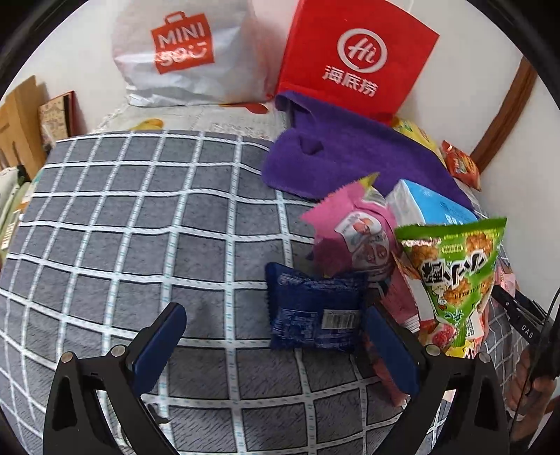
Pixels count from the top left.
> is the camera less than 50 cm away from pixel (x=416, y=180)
yes
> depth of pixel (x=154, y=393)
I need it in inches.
3.4 in
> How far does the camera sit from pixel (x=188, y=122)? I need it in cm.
23.9 cm
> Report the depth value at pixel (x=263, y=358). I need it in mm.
118 mm
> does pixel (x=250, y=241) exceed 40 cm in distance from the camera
no
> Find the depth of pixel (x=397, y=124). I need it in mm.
350 mm
